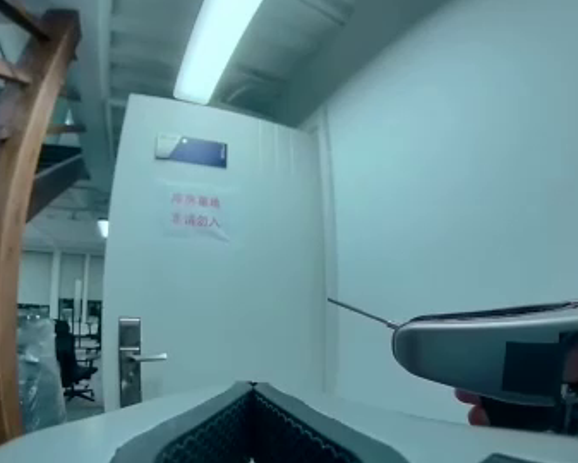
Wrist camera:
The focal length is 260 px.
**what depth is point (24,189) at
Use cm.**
I'd say 57.7cm.

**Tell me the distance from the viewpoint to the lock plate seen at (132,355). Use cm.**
I'd estimate 65.3cm.

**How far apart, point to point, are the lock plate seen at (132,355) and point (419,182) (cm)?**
I'd say 107.1cm.

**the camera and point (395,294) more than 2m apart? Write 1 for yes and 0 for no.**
0

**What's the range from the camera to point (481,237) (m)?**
About 0.659m from the camera.

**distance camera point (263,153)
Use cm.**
About 109.1cm.

